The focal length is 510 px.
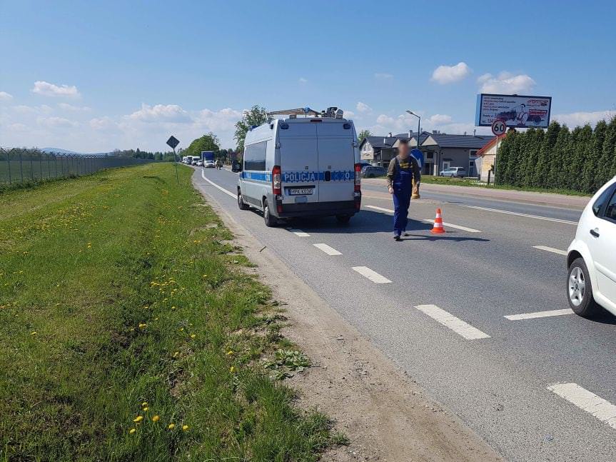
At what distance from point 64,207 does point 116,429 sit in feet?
48.9

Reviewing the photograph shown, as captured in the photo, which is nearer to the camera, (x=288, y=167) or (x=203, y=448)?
(x=203, y=448)

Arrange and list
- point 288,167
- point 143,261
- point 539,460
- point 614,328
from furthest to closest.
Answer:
point 288,167 > point 143,261 > point 614,328 > point 539,460

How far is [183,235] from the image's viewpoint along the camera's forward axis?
11.0 meters

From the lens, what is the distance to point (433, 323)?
525 centimetres

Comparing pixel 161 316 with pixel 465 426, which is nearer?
pixel 465 426

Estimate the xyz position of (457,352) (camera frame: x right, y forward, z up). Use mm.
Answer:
(1333, 4492, -1079)

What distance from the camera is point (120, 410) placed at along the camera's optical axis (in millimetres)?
3508

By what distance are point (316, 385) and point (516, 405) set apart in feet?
4.69

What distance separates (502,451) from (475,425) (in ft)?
0.98

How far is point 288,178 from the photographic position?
12047 millimetres

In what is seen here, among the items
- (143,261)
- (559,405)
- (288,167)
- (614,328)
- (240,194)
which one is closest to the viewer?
(559,405)

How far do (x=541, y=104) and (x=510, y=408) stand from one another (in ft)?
181

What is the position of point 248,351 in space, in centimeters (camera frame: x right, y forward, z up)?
(-53, 448, -107)

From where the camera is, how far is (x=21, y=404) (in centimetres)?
339

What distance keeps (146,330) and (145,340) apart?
0.27 m

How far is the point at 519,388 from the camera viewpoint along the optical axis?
375 cm

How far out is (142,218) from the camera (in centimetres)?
1341

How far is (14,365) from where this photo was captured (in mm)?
3918

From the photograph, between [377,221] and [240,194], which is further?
[240,194]

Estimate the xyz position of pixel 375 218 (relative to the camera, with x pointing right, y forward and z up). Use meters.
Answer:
(1.96, 14.57, 0.37)

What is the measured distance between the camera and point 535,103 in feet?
170

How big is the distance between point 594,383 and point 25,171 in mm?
31540
